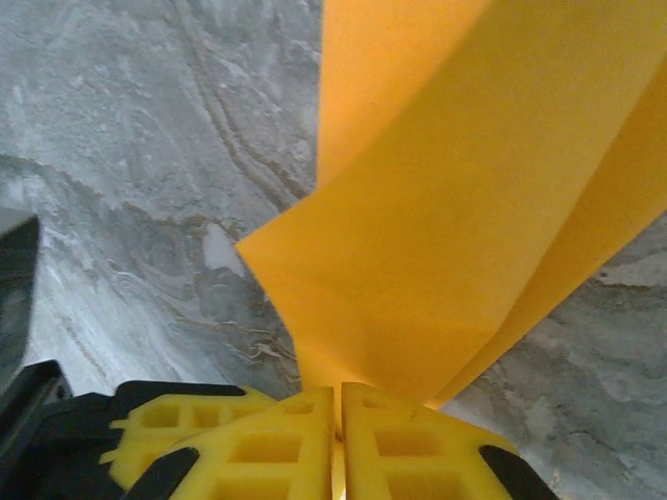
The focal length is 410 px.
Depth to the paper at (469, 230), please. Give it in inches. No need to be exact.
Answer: 3 inches
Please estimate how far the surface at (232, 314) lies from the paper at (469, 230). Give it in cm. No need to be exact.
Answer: 9 centimetres
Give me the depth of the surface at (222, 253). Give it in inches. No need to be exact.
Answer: 5 inches
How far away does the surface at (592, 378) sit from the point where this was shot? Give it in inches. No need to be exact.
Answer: 3 inches
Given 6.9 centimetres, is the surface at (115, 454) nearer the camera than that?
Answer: no
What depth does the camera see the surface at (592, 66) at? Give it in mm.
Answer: 61 millimetres
